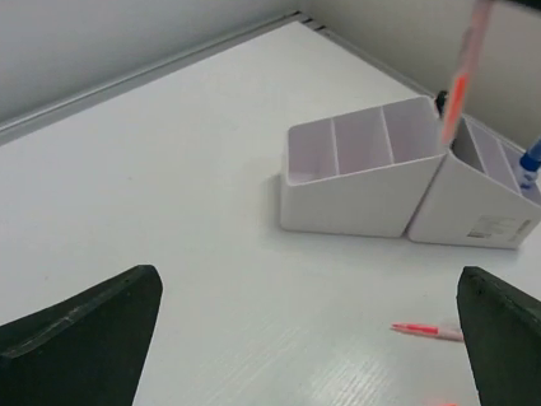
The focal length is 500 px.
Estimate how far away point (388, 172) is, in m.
0.480
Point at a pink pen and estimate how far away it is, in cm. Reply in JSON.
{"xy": [407, 329], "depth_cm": 48.9}
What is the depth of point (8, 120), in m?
0.591
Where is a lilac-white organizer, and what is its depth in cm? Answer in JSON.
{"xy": [363, 186], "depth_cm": 49.3}
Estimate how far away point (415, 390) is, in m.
0.451
